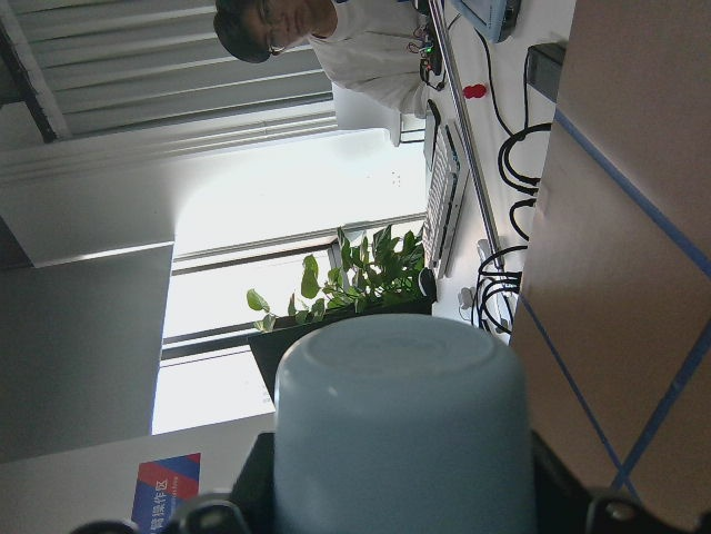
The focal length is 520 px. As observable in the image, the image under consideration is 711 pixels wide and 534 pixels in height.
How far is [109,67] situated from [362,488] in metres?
3.603

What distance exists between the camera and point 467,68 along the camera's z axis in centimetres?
90.0

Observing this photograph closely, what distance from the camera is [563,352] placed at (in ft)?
1.808

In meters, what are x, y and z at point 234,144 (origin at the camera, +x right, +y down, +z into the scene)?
(-0.825, -0.826, 3.473)

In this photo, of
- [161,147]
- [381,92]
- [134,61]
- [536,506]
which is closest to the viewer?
[536,506]

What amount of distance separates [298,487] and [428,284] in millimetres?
1373

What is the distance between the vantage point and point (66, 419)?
274.8 centimetres

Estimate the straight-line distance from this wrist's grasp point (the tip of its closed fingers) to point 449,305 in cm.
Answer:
118.9

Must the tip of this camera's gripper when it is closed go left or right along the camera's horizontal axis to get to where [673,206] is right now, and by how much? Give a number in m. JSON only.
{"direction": "right", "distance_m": 0.200}

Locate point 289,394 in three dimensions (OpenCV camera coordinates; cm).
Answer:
(-1.5, 2.9, 11.7)

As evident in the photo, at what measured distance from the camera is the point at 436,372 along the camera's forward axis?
10.9 cm

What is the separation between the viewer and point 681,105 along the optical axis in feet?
1.058

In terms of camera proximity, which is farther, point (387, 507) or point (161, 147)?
point (161, 147)

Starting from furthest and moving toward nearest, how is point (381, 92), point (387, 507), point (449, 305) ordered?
point (381, 92) → point (449, 305) → point (387, 507)

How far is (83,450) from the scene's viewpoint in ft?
8.340

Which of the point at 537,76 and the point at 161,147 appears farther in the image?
the point at 161,147

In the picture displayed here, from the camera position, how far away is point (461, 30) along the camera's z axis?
0.895 meters

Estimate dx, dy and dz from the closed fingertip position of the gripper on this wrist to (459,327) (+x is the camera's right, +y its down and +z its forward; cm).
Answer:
(1.4, -4.3, -3.1)

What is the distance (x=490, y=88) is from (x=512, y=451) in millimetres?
783

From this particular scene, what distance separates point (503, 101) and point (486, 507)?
2.458ft

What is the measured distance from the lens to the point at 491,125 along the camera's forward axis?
82.7 cm

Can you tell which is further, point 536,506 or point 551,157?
point 551,157

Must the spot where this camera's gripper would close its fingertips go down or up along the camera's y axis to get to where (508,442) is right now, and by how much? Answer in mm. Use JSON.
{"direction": "up", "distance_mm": 20}

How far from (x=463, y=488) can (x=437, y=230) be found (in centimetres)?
110.1

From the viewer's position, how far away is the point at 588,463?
0.538 m

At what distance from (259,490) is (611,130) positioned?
387 mm

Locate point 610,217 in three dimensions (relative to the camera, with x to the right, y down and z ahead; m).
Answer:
(0.206, -0.040, 0.420)
